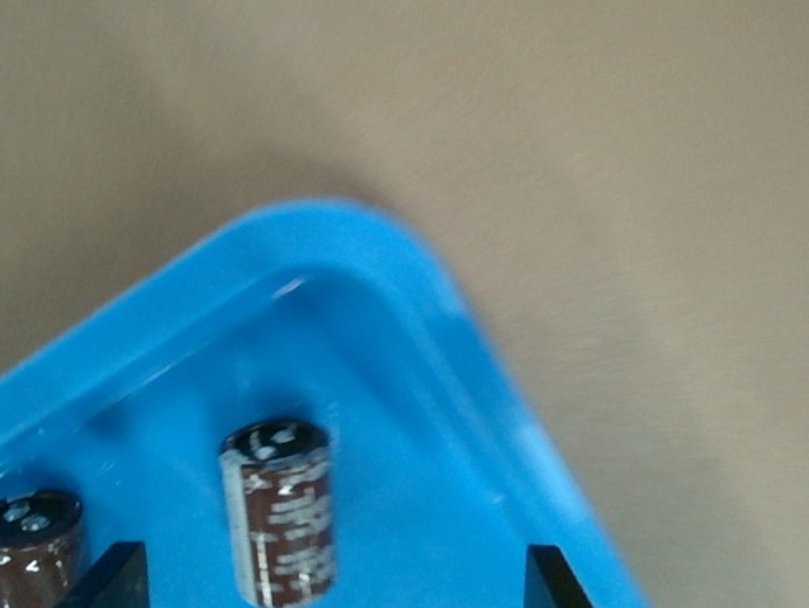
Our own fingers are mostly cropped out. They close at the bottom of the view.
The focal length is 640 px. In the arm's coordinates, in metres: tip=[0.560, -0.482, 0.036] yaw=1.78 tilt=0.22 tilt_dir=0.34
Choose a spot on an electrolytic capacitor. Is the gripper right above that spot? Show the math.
Electrolytic capacitor: at (279, 513)
Spot straight below the gripper: (339, 522)
Error right in the image ≈ -0.015 m
Error up in the image ≈ 0.013 m
Image right, in the arm's axes = (cos(yaw), sin(yaw)) = (cos(1.78), sin(1.78)) = (-0.208, 0.978)
Image up, in the arm's axes = (-sin(yaw), cos(yaw)) = (-0.978, -0.208)
Move = error right · image right + error up · image up = -0.015 · (-0.208, 0.978) + 0.013 · (-0.978, -0.208) = (-0.010, -0.017) m
Goal = tip + move = (0.560, -0.482) + (-0.010, -0.017) = (0.550, -0.499) m
Length of the move = √((-0.010)² + (-0.017)²) = 0.01972 m
Lined up (within 0.02 m)? 0.01972 < 0.02, so yes
